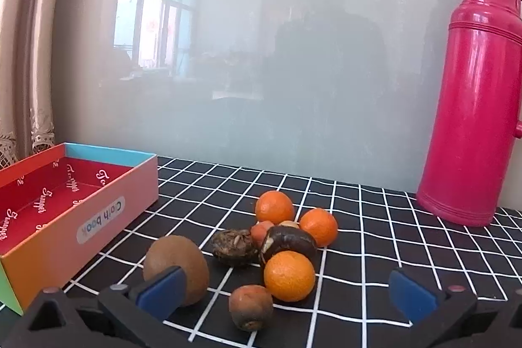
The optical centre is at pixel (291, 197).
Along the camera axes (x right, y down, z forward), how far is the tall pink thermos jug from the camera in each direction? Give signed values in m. 0.259, -0.130, 0.349
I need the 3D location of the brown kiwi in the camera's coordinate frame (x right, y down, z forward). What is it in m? -0.077, 0.039, 0.208
